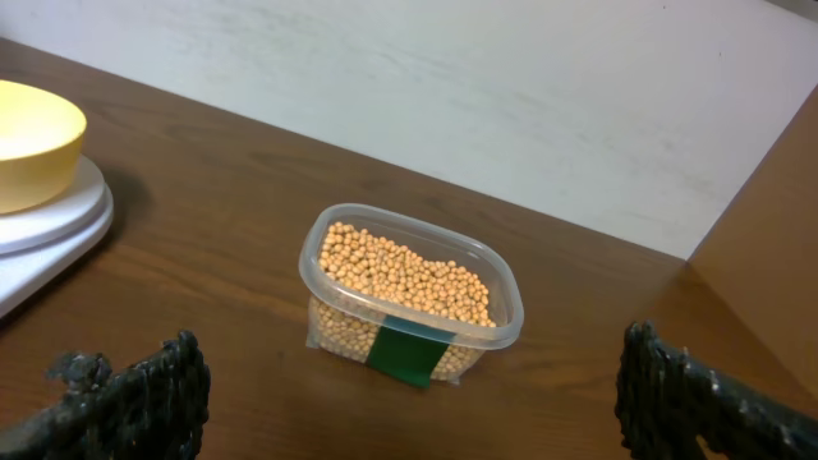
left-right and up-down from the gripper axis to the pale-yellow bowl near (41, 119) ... left 10.4 inches, up 0.8 inches
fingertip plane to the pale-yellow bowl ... 9.0 inches
